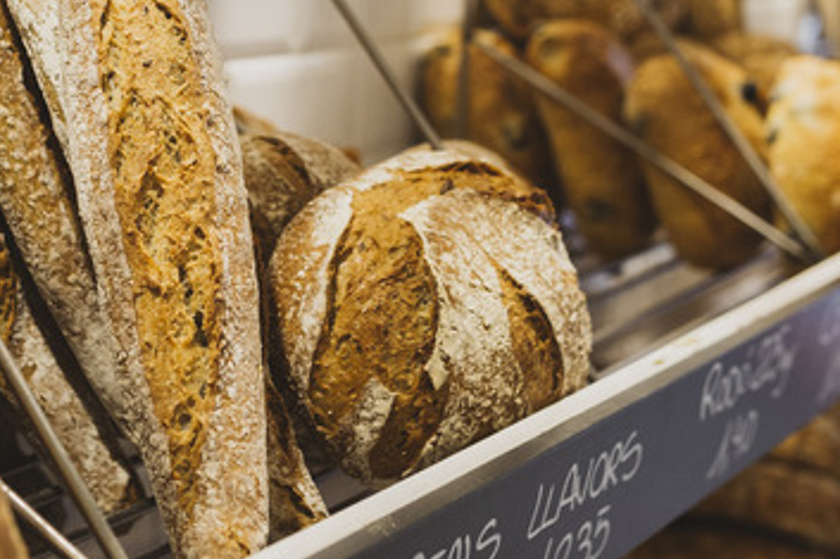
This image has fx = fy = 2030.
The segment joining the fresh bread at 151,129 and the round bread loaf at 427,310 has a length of 17.1 centimetres.
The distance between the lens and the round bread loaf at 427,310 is 102.1 centimetres.
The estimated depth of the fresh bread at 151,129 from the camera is 97.1 centimetres.
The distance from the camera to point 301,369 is 103.2 centimetres.
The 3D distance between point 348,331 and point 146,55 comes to 17.6 centimetres.
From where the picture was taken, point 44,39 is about 101.2 centimetres away.
